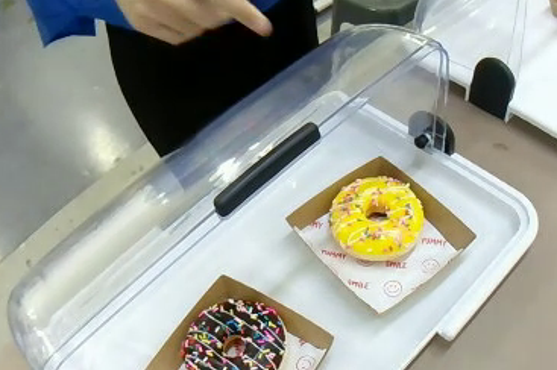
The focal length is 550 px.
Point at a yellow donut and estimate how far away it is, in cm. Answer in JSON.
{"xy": [377, 217], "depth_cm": 54.6}
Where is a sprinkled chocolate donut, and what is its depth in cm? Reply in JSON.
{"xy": [236, 338], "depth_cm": 46.9}
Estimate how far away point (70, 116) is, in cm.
201.8
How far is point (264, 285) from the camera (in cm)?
53.6
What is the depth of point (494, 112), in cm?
64.2
